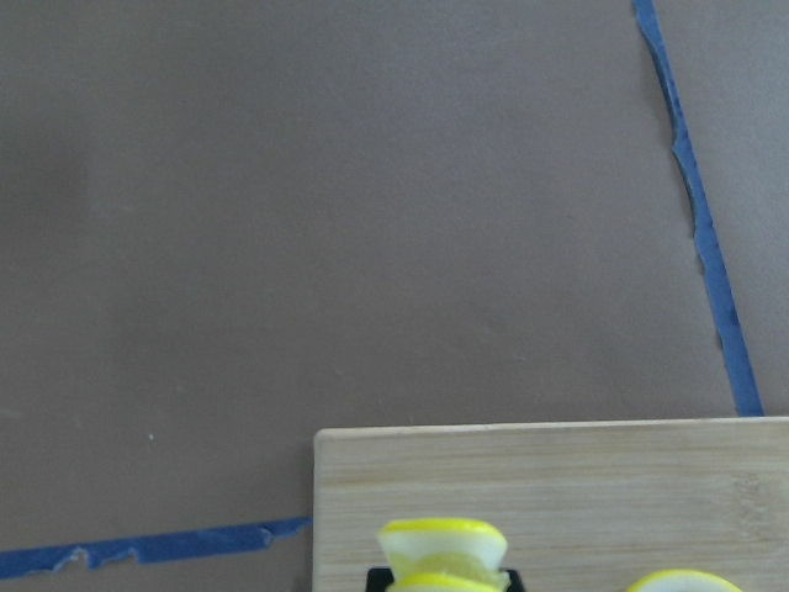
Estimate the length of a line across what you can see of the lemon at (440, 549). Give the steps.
Real size ≈ 2.6 cm
Opposite edges: (381, 544), (501, 556)
Apparent size = sqrt((501 - 381)^2 + (556 - 544)^2) = 121 px
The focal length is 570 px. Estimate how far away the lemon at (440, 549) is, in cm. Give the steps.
Depth = focal length * real size / apparent size = 570 * 2.6 / 121 = 12.2 cm
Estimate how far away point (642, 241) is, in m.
0.25
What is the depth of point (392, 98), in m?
0.27
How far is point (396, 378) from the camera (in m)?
0.23
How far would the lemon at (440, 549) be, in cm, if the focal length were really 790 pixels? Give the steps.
Depth = focal length * real size / apparent size = 790 * 2.6 / 121 = 17.0 cm
